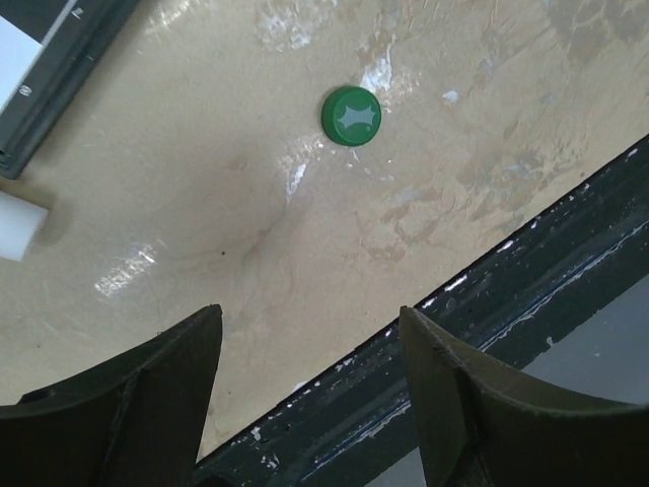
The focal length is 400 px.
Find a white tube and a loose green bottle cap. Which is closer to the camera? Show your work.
White tube: at (15, 225), depth ≈ 15.7 cm
Loose green bottle cap: at (351, 116), depth ≈ 19.7 cm
Depths: 15.7 < 19.7
Answer: white tube
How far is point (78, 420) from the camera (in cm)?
6.2
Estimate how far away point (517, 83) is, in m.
0.234
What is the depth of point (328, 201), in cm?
22.3
